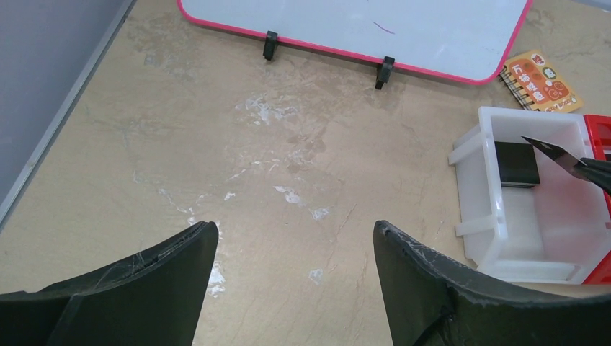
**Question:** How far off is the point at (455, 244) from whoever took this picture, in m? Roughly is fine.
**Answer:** It's roughly 0.36 m from the lens.

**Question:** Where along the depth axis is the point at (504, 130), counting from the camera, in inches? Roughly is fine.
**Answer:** Roughly 14 in.

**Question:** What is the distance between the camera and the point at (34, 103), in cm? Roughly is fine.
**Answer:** That's 36 cm.

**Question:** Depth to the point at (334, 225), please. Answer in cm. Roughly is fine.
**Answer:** 36 cm or so.

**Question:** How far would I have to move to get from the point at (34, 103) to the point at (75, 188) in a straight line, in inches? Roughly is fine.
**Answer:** About 5 in apart.

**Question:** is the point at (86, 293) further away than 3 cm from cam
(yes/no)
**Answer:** Yes

